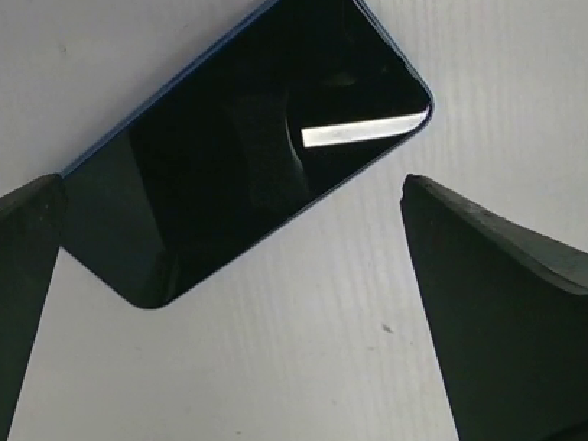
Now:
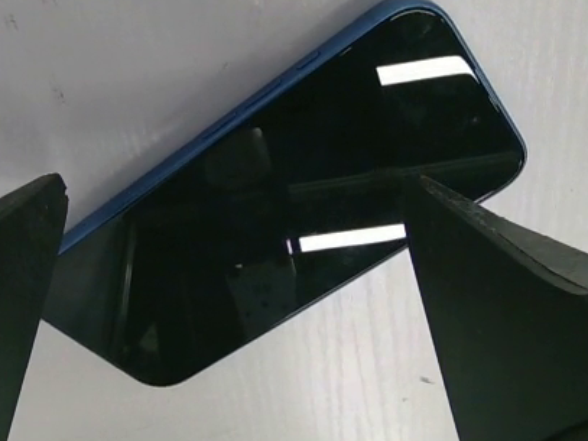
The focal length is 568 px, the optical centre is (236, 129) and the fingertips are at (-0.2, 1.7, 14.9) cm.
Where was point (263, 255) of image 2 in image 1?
[224, 185]
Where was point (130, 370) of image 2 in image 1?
[122, 290]
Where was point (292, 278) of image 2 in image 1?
[250, 208]
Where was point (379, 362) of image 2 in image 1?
[342, 305]
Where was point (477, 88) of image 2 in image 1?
[382, 43]
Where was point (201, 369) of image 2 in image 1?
[180, 294]
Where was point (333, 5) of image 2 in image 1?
out of view
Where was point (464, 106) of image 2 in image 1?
[374, 58]
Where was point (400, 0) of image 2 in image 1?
out of view
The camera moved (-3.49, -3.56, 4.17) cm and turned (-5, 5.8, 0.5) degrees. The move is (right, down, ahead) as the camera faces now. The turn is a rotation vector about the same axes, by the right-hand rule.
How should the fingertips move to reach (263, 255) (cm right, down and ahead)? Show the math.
Same point in image 1: (224, 185)
Lens distortion: small
Without the rotation = (224, 185) rotated by (5, -5.8, -0.5) degrees = (167, 136)
Disparity in y = 136 − 255 = -119 px
Pixels from centre = 136 − 129 = 7 px
Depth = (focal length × move down − pixels from centre × move ahead) / disparity = (568 × (-3.56) − 7 × 4.17) / (-119) = (-2022.08 − 29.19) / (-119) = -2051.27 / (-119) = 17.2 cm
Right of the camera = (x − centre x) × depth / focal length = (263 − 236) × 17.2 / 568 = 0.8 cm
Down from the camera = (y − centre y) × depth / focal length = (255 − 129) × 17.2 / 568 = 3.8 cm
Offset = (right, down, depth) − fingertips = (0.8, 3.8, 17.2) − (-0.2, 1.7, 14.9) = (1.0, 2.1, 2.3) cm
Between the fingers? no
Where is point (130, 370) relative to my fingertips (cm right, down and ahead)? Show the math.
Same point in image 1: (122, 290)
Lens distortion: small
Without the rotation = (122, 290) rotated by (5, -5.8, -0.5) degrees = (65, 242)
Disparity in y = 242 − 370 = -128 px
Pixels from centre = 242 − 129 = 113 px
Depth = (focal length × move down − pixels from centre × move ahead) / disparity = (568 × (-3.56) − 113 × 4.17) / (-128) = (-2022.08 − 471.21) / (-128) = -2493.29 / (-128) = 19.5 cm
Right of the camera = (x − centre x) × depth / focal length = (130 − 236) × 19.5 / 568 = -3.6 cm
Down from the camera = (y − centre y) × depth / focal length = (370 − 129) × 19.5 / 568 = 8.3 cm
Offset = (right, down, depth) − fingertips = (-3.6, 8.3, 19.5) − (-0.2, 1.7, 14.9) = (-3.4, 6.6, 4.6) cm
Between the fingers? no
